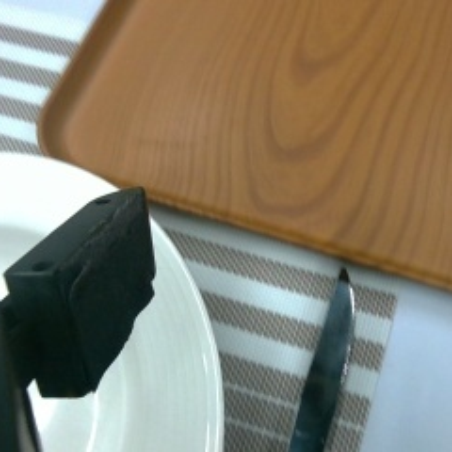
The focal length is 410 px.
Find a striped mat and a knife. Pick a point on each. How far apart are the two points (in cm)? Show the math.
Striped mat: pixel (281, 319), depth ≈ 18.1 cm
Knife: pixel (324, 368), depth ≈ 17.0 cm
Offset across the image ≈ 2.5 cm
Depth offset = 18.1 - 17.0 = 1.1 cm
Distance = √(offset across the image² + depth offset²) = √(2.5² + 1.1²) = 2.7 cm
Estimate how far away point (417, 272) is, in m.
0.182
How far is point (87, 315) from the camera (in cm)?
7.1
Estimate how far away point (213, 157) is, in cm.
20.5
